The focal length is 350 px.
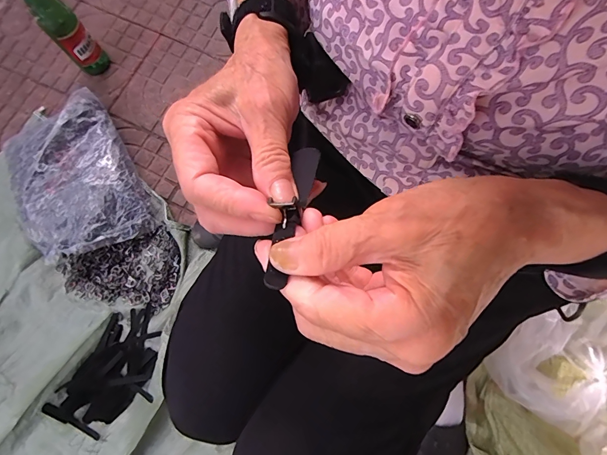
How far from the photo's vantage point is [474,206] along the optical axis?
0.15m

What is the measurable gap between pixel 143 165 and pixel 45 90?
1.074ft

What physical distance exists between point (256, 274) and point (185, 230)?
0.44 meters

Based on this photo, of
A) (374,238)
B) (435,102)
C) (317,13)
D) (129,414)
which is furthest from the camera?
(129,414)

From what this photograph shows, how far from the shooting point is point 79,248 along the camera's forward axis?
2.152 feet

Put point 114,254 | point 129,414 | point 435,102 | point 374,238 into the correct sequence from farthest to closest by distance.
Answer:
point 114,254
point 129,414
point 435,102
point 374,238

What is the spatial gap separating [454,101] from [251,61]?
0.12 meters

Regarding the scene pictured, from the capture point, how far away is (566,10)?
15.7 cm

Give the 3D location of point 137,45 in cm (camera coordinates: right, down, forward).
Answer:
(-41.4, -45.5, 84.0)

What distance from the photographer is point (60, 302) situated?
679 millimetres

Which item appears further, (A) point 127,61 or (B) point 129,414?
(A) point 127,61

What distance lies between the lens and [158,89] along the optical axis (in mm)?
799

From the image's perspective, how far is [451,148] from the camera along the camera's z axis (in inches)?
8.72

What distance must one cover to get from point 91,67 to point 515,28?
927 millimetres

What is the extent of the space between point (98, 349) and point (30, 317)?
15.6cm

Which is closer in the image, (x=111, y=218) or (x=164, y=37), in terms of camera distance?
(x=111, y=218)

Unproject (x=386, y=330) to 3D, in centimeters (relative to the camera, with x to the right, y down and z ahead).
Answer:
(3.3, 4.0, 14.1)

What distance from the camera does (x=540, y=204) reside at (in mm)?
154

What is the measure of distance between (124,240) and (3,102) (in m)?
0.49

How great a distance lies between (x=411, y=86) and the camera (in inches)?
8.04

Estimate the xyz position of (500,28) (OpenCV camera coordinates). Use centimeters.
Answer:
(9.8, -10.0, 17.6)

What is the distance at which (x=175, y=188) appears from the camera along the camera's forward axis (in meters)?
0.76

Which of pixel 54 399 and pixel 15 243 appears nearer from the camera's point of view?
pixel 54 399
